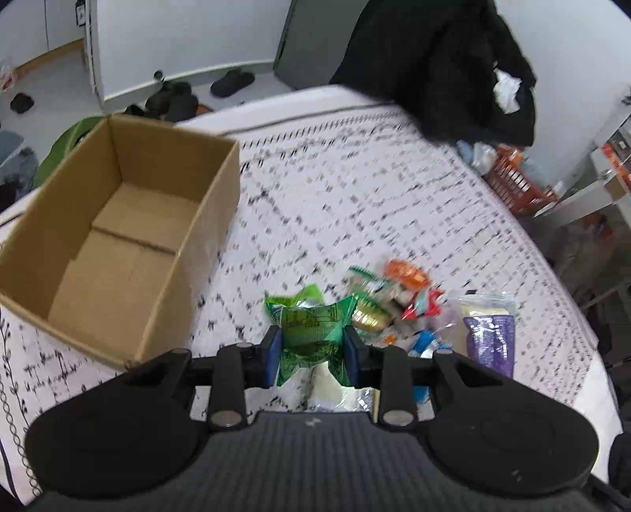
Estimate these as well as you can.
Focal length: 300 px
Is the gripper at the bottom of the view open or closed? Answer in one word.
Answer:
Open
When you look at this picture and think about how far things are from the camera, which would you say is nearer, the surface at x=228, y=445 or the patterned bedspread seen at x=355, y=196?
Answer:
The surface at x=228, y=445 is nearer the lens.
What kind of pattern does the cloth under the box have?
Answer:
Dark script-like writing on white
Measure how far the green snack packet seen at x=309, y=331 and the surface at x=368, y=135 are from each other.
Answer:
They're about 38.7 cm apart.
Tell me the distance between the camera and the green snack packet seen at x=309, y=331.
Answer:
Its depth is about 13.5 cm.
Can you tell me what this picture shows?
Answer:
A black robotic gripper reaches toward a pile of colourful snack packets beside an empty open cardboard box on a white patterned cloth.
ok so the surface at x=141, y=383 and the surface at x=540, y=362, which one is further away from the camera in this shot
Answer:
I'd go with the surface at x=540, y=362.
